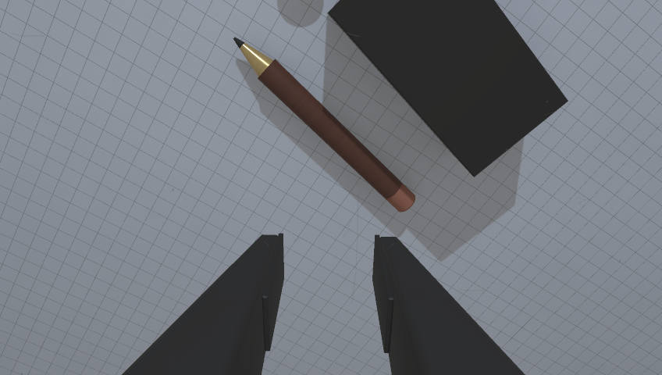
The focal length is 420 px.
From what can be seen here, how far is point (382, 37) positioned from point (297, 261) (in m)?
0.153

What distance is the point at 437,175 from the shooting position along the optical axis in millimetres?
257

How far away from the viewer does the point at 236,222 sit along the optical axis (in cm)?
26.6

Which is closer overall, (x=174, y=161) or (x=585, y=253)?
(x=174, y=161)

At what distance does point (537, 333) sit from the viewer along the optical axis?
0.305 meters

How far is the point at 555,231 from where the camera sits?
27.3 cm

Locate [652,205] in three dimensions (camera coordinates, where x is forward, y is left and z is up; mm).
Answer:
(268, -204, -12)

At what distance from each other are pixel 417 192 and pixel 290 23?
0.123 m

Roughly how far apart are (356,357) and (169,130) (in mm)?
205

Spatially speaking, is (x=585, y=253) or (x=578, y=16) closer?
(x=578, y=16)

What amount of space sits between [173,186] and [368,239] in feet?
0.413

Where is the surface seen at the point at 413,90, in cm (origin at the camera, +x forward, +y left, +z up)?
(19.8, -3.9, 4.6)

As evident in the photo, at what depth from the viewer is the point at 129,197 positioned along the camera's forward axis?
0.258 meters

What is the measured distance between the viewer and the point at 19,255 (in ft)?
0.894

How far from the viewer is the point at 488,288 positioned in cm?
28.9

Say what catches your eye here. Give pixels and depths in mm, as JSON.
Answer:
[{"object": "marker", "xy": [327, 127], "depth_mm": 230}, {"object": "block", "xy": [456, 70], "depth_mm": 195}]

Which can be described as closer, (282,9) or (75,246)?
(282,9)

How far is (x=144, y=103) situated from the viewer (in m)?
0.237
